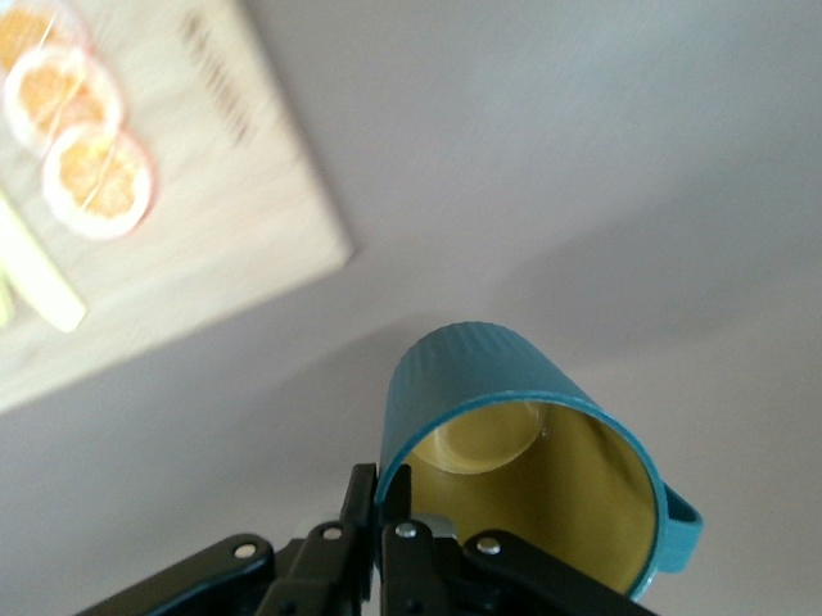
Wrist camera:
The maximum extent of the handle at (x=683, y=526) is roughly 0.023 m.
